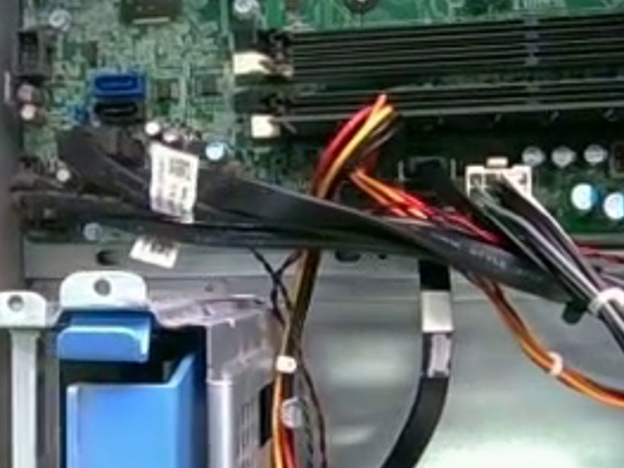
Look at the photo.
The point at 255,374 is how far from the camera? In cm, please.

Maybe 22.9 centimetres.

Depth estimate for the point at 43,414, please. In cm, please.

18.3 centimetres from the camera.

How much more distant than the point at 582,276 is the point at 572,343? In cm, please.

7.7 centimetres more distance.

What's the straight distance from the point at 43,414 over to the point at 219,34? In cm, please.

I get 17.3 centimetres.

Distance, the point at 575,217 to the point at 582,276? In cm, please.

It comes to 6.6 centimetres.

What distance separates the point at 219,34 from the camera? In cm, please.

The depth is 32.0 centimetres.

